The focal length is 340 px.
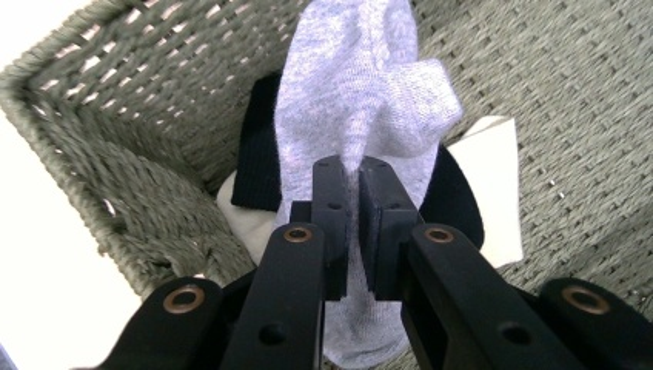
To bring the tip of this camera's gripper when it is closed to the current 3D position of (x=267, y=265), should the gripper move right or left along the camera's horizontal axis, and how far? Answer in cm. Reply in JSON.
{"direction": "left", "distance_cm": 2.2}

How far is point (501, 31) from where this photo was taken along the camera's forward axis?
0.216 metres

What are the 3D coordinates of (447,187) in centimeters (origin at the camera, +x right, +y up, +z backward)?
(7.0, -0.1, -19.3)

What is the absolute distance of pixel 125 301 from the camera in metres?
0.230

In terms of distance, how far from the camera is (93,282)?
0.231 m

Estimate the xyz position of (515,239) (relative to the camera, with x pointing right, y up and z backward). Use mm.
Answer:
(112, -32, -197)

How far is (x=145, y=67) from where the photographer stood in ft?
0.482

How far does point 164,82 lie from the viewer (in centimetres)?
16.2

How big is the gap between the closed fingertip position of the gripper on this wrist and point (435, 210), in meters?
0.096

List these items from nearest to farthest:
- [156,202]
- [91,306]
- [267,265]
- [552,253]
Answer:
1. [267,265]
2. [156,202]
3. [552,253]
4. [91,306]

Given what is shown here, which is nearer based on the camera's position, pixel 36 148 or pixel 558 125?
pixel 36 148

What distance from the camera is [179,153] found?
21.4 centimetres

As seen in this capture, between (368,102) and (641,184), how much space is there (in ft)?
0.679

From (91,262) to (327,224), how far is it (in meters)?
0.225

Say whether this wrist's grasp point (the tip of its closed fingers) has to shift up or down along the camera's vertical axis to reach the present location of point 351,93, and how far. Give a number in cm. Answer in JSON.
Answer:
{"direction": "up", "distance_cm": 3.5}

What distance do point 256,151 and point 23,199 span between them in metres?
0.180

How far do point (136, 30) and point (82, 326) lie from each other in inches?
8.36

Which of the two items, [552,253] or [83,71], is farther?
[552,253]

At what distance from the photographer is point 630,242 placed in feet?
0.683

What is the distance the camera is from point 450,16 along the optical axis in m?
0.218

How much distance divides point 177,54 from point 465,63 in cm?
17.2

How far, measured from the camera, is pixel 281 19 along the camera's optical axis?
17.8cm

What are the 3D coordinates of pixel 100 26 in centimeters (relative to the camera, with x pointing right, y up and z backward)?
(-7.9, 5.6, -11.6)

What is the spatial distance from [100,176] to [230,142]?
0.104m

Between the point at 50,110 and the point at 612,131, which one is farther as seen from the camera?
the point at 612,131

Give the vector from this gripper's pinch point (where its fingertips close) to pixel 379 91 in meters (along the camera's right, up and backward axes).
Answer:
(0.009, 0.035, -0.007)

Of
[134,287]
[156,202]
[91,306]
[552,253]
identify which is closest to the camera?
[134,287]
